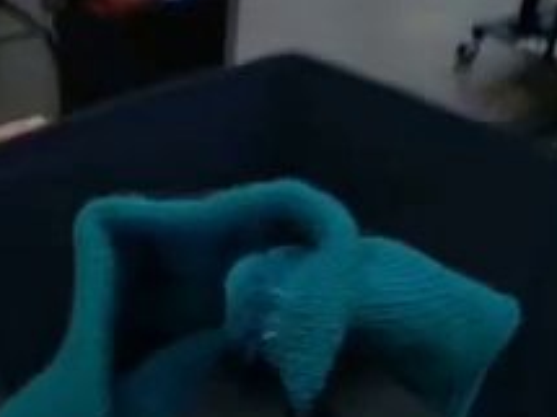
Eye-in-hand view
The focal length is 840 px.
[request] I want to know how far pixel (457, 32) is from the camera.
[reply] It's roughly 121.1in from the lens.
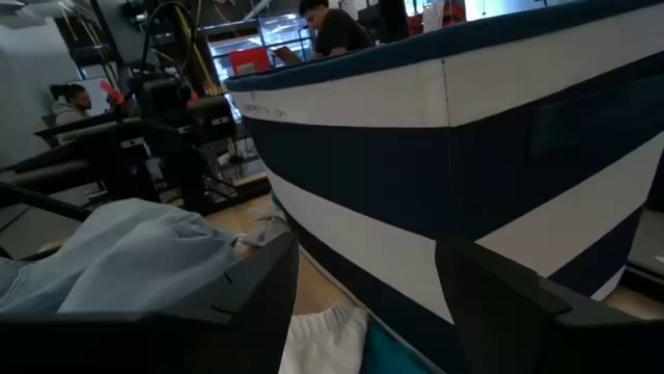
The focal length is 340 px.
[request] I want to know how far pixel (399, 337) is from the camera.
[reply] It's roughly 11.3in from the lens.
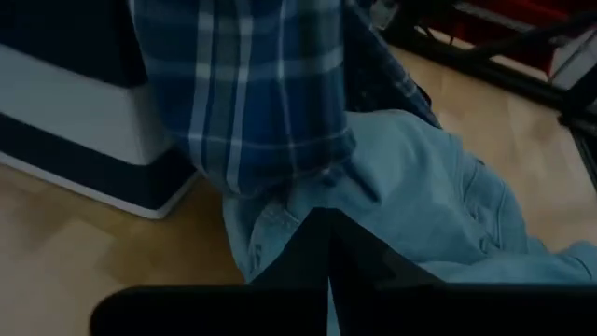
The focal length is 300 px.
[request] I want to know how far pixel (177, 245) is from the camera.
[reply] It's roughly 10.1in from the lens.
